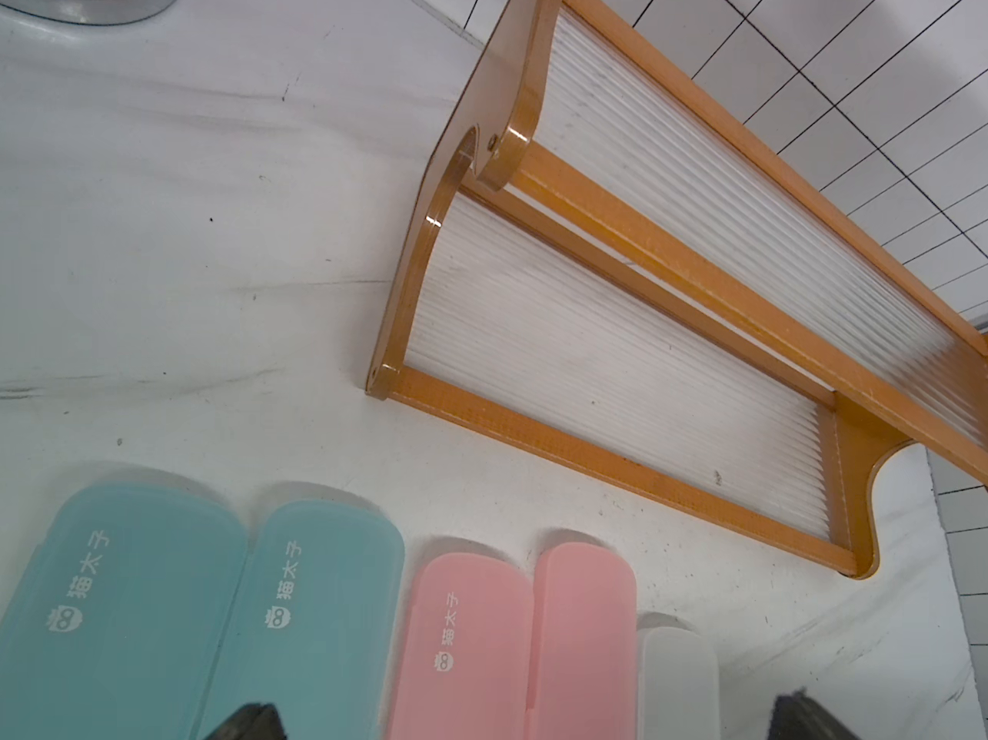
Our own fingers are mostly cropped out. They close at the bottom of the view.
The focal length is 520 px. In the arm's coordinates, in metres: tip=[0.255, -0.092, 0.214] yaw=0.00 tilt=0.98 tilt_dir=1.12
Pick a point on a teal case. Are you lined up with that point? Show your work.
Teal case: at (304, 654)
Spot straight below the gripper: (293, 674)
Offset right in the image ≈ 0.003 m
Offset up in the image ≈ 0.009 m
Image right, in the arm's axes = (cos(yaw), sin(yaw)) = (cos(0.00), sin(0.00)) = (1.000, 0.000)
Image up, in the arm's axes = (-sin(yaw), cos(yaw)) = (0.000, 1.000)
Move = offset right × image right + offset up × image up = 0.003 × (1.000, 0.000) + 0.009 × (0.000, 1.000) = (0.003, 0.009) m
Target = tip + move = (0.255, -0.092) + (0.003, 0.009) = (0.258, -0.083) m
Length of the move = √(0.003² + 0.009²) = 0.009 m
Lined up (within 0.02 m)? 0.009 < 0.02, so yes
